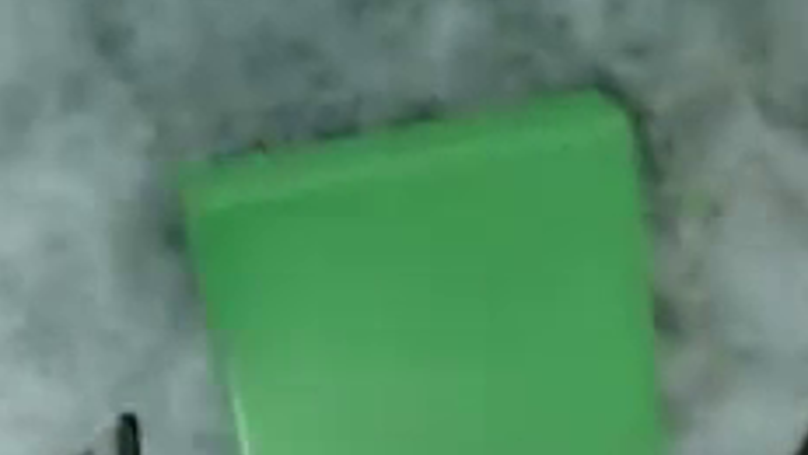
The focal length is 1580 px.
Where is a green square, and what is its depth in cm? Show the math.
Pixel: (424, 292)
Edge pixels: (227, 378), (649, 297)
Apparent size = √((649 - 227)² + (378 - 297)²) = 430 px
Physical size ≈ 3.5 cm
Depth = focal length × physical size / apparent size = 1580 × 3.5 / 430 = 12.9 cm
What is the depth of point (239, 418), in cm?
12.9
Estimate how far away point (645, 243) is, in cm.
12.6
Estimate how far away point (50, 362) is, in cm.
13.7
